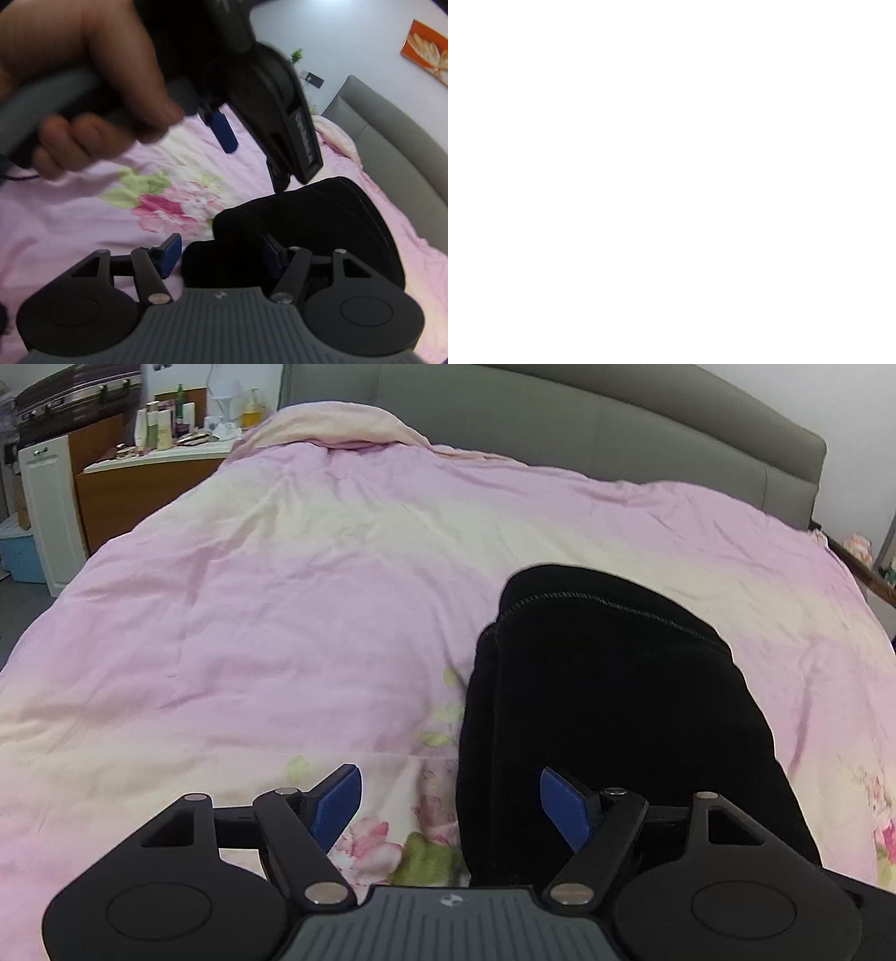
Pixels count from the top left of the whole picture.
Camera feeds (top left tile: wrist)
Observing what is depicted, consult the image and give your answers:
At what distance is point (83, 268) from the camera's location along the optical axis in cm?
6.6

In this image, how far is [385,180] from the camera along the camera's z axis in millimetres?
940

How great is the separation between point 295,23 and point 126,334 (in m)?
2.322

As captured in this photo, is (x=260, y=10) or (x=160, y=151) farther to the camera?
(x=260, y=10)

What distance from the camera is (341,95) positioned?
122.7cm

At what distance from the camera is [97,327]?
39 millimetres

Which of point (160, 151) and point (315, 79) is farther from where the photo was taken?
point (315, 79)

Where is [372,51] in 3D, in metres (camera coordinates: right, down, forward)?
(1.113, -1.025, 1.009)

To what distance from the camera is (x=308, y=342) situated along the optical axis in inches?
1.50

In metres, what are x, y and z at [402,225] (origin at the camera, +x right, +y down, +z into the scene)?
(0.727, 0.147, 0.620)

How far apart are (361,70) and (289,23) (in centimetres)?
95.8

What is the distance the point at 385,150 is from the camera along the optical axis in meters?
0.964

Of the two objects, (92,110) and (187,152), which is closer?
(92,110)

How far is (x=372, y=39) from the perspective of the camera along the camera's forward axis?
97.8cm

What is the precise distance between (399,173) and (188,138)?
3.829 ft

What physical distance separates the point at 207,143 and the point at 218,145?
2.8 cm

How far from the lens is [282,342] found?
0.128 feet
